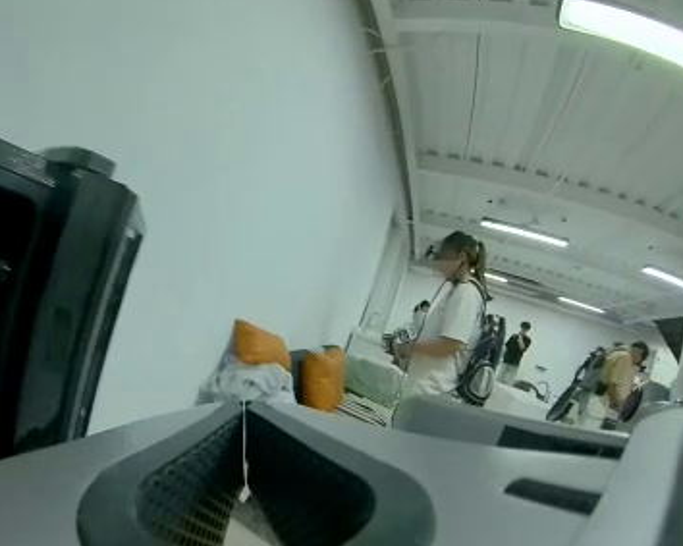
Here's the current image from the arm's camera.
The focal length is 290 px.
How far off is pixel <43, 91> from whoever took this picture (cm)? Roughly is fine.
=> 27 cm
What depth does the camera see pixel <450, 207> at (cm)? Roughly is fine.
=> 447 cm
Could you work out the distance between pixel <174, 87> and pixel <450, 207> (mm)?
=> 4447 mm
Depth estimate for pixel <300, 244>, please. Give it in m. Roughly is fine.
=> 1.42 m
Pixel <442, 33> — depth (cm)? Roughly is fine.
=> 166 cm
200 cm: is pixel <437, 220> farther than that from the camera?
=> yes
